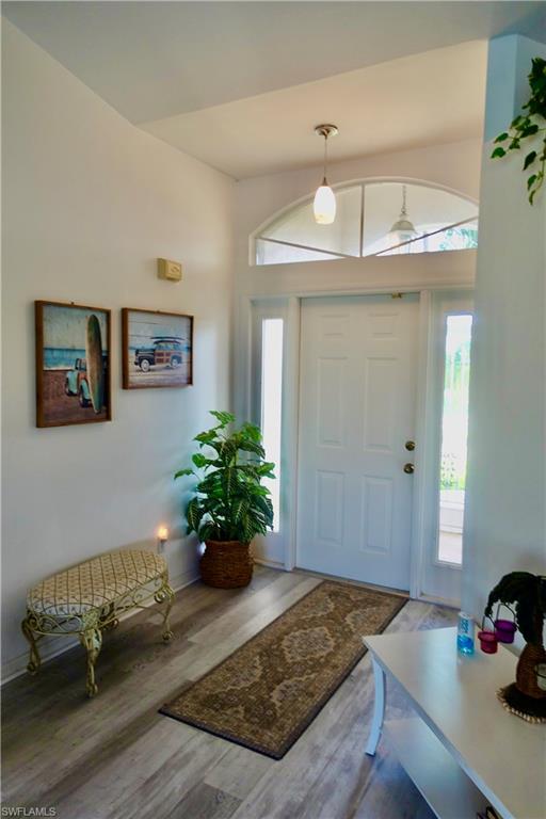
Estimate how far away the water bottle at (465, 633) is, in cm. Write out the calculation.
Endpoints: (465, 612), (465, 655)
Physical size ≈ 16.8 cm
Apparent size = 655 − 612 = 43 px
Focal length ≈ 550 px
Distance = focal length × physical size ÷ apparent size = 550 × 16.8 ÷ 43 = 214.9 cm
